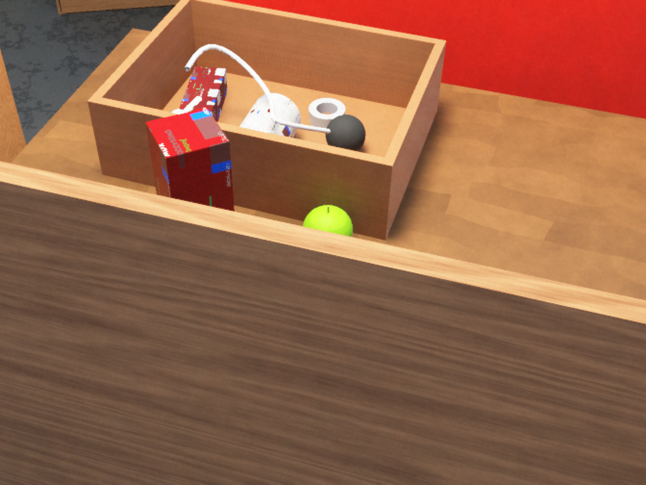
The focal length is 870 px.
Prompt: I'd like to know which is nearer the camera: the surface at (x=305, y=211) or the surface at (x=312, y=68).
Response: The surface at (x=305, y=211) is closer to the camera.

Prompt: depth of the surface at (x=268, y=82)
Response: It's roughly 4.4 ft from the lens.

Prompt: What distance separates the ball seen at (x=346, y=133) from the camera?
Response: Depth: 3.9 ft.

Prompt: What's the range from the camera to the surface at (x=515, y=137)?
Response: About 4.1 ft from the camera.

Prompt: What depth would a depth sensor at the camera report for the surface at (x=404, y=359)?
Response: Roughly 2.0 ft.

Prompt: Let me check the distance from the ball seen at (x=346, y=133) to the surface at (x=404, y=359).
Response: They're about 2.0 ft apart.

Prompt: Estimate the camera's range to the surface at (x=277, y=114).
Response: Roughly 3.9 ft.

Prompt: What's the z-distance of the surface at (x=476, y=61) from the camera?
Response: Roughly 5.3 ft.

